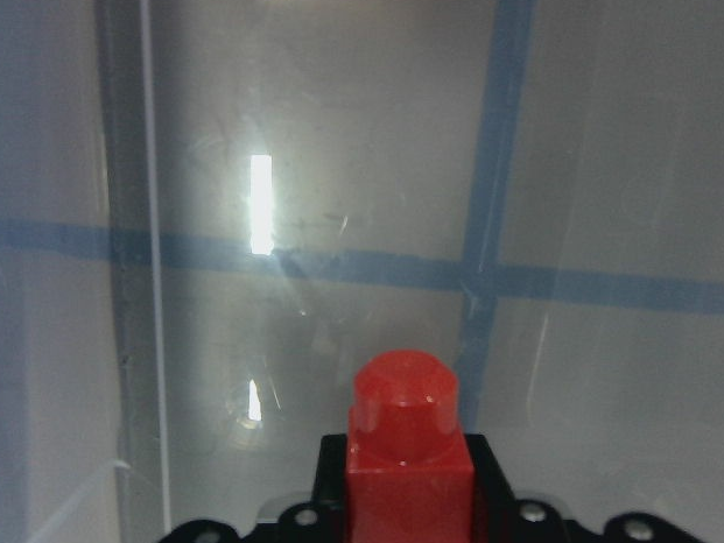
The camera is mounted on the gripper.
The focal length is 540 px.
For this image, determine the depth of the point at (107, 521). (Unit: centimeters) 18.0 cm
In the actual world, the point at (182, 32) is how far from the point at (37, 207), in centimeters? 6.3 cm
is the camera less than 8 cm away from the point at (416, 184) No
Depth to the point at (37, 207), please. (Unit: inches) 5.9 in
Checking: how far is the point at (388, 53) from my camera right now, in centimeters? 14.0 cm
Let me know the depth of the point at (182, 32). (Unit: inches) 5.5 in
